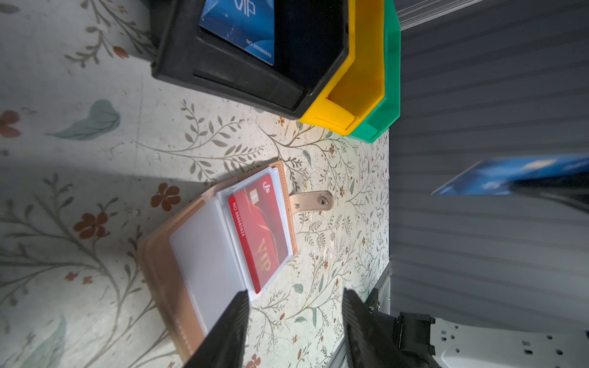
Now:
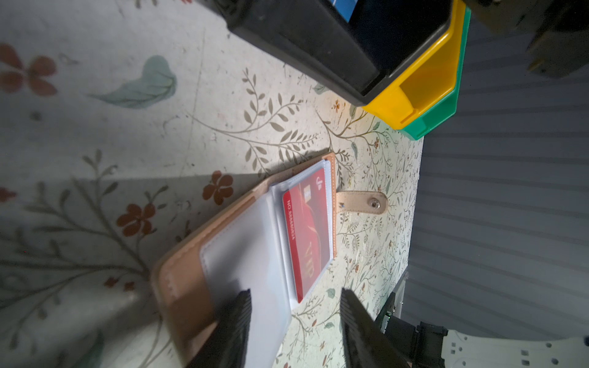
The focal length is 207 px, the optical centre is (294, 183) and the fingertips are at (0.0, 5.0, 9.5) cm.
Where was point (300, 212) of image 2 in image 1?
[248, 212]
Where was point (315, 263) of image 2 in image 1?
[271, 258]
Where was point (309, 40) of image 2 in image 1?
[226, 76]
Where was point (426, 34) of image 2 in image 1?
[332, 60]
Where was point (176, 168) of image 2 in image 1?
[124, 183]
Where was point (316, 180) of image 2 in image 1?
[263, 185]
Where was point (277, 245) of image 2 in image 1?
[230, 242]
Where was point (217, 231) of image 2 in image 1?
[172, 232]
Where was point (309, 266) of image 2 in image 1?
[265, 260]
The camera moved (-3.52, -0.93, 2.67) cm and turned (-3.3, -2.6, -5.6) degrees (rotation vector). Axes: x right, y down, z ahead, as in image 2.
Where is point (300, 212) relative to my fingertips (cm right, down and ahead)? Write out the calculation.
In image 1: (248, 212)
Lens distortion: small
Corrected for the turn = (248, 212) rotated by (3.3, 2.6, 5.6) degrees = (256, 196)
Disparity in x = 256 - 300 = -44 px
Pixels from centre = 256 - 294 = -38 px
Depth = (focal length × move right - pixels from centre × move ahead) / disparity = (207 × (-3.52) - (-38) × 2.67) / (-44) = (-728.64 - (-101.46)) / (-44) = -627.18 / (-44) = 14.3 cm
Right of the camera ≈ 0.4 cm
Down from the camera ≈ 1.8 cm
Offset = (right, down, depth) - fingertips = (0.4, 1.8, 14.3) - (0.0, 5.0, 9.5) = (0.4, -3.2, 4.8) cm
Between the fingers? no
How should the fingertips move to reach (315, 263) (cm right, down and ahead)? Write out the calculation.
In image 1: (271, 258)
Lens distortion: small
Corrected for the turn = (271, 258) rotated by (3.3, 2.6, 5.6) degrees = (274, 242)
Disparity in x = 274 - 315 = -41 px
Pixels from centre = 274 - 294 = -20 px
Depth = (focal length × move right - pixels from centre × move ahead) / disparity = (207 × (-3.52) - (-20) × 2.67) / (-41) = (-728.64 - (-53.4)) / (-41) = -675.24 / (-41) = 16.5 cm
Right of the camera ≈ 1.7 cm
Down from the camera ≈ 6.0 cm
Offset = (right, down, depth) - fingertips = (1.7, 6.0, 16.5) - (0.0, 5.0, 9.5) = (1.7, 1.0, 7.0) cm
Between the fingers? no
